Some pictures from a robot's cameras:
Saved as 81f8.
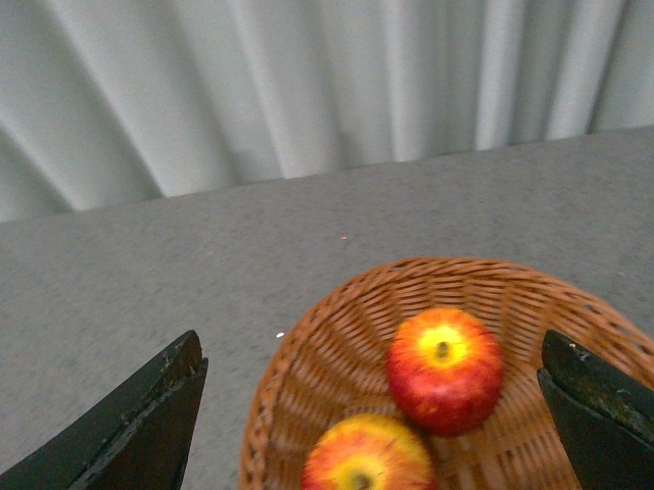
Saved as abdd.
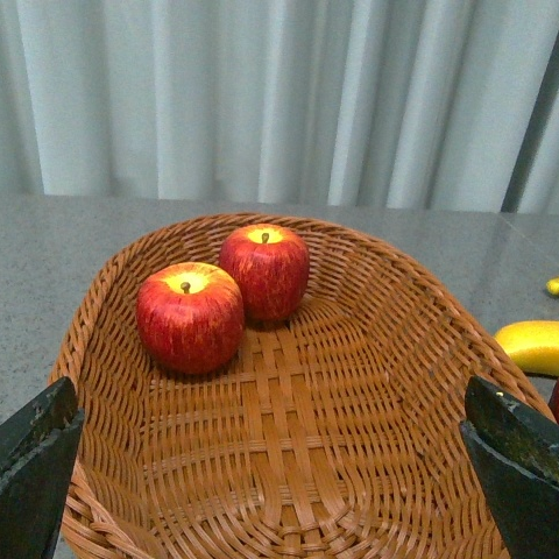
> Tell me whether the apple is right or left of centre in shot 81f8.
right
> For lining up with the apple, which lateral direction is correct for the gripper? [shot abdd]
left
